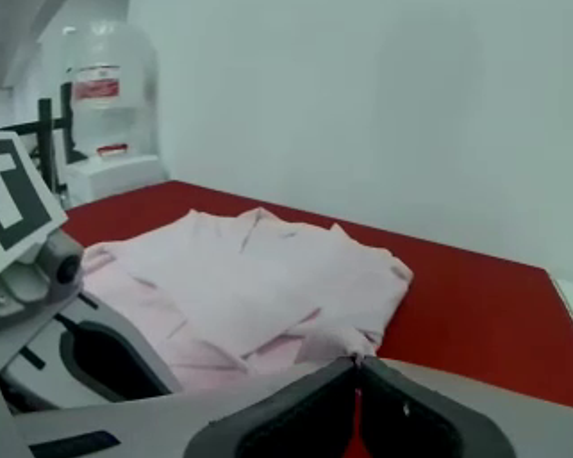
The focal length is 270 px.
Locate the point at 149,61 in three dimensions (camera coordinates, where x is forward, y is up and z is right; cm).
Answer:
(89.4, 59.7, -52.7)

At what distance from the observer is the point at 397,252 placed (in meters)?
0.492

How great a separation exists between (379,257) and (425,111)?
1.048ft

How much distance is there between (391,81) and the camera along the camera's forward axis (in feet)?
1.616

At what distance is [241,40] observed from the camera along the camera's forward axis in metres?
0.678

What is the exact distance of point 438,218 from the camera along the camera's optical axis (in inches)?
20.29

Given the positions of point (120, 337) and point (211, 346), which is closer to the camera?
point (120, 337)

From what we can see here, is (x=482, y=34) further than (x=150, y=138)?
No

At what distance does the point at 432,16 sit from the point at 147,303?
693 millimetres

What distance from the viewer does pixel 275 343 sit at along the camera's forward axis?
28.2cm

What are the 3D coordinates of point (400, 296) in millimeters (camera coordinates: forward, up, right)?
(335, -93, 151)

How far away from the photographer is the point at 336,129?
597 millimetres

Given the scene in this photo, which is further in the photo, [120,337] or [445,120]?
[445,120]

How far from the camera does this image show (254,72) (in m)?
0.683

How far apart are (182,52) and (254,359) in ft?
3.148

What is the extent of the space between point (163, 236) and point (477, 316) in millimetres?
558

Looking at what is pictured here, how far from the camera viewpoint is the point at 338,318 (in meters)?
0.296

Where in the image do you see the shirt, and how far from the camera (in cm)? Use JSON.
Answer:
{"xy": [254, 275], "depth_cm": 40.8}
